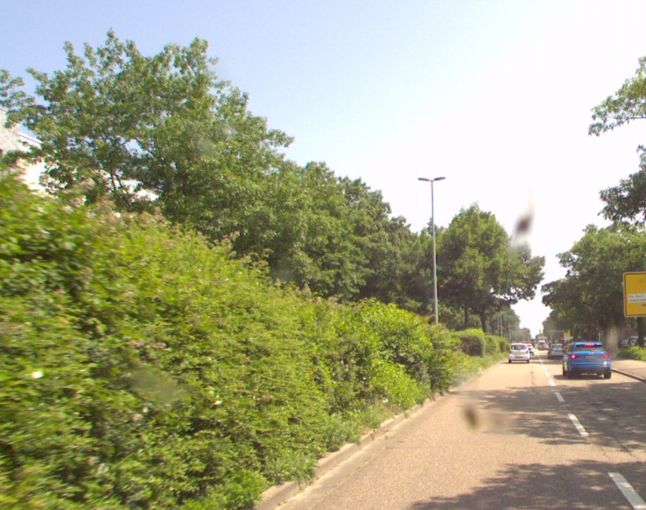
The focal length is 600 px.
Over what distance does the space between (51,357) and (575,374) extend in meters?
22.4

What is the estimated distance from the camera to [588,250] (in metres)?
44.3

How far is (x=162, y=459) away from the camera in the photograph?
4433 millimetres

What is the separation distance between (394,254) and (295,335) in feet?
139

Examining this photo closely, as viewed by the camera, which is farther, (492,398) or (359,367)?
(492,398)

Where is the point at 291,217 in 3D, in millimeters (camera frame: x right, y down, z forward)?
(-1058, -1595, 29428)

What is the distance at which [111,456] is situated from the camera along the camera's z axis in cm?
385

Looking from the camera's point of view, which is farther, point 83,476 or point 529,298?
point 529,298

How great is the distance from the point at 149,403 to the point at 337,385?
17.7ft

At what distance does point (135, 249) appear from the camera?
19.2ft

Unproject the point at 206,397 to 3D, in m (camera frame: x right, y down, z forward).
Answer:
(-0.88, 1.15, 5.19)

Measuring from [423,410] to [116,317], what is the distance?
1040cm

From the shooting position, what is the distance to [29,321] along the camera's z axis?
147 inches

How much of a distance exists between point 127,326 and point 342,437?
4.37m

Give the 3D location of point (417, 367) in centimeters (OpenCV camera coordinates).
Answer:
(250, 288, 1559)

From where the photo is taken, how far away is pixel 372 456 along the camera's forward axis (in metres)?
8.10

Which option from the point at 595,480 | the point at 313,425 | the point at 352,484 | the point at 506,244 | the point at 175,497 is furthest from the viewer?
the point at 506,244

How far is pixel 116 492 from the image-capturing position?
3.87 m

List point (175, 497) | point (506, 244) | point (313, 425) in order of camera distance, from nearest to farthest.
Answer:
point (175, 497)
point (313, 425)
point (506, 244)

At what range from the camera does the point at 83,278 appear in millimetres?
4270

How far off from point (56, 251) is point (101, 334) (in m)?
0.55

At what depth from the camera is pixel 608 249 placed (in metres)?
41.2

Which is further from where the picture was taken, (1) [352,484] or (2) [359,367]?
(2) [359,367]
